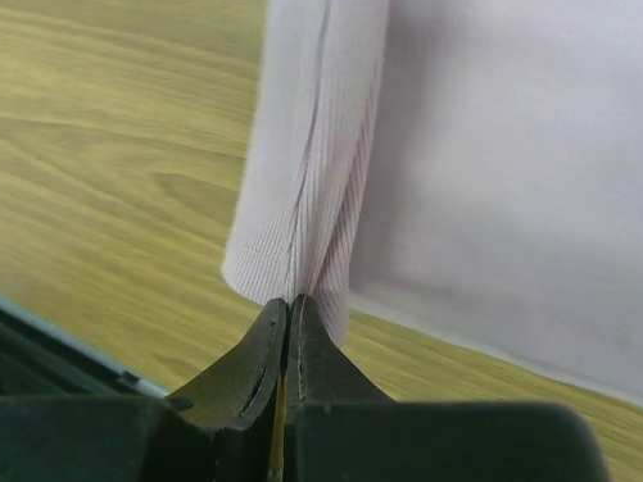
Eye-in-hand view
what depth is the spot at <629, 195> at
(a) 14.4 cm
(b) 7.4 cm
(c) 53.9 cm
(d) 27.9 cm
(a)
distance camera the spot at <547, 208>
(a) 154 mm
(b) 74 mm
(a)
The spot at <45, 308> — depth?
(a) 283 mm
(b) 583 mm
(a)
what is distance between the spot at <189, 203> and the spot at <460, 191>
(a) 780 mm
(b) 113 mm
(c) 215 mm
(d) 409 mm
(b)
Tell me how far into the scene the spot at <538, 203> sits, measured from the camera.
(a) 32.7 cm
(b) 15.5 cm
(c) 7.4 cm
(b)
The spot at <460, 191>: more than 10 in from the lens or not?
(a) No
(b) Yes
(a)
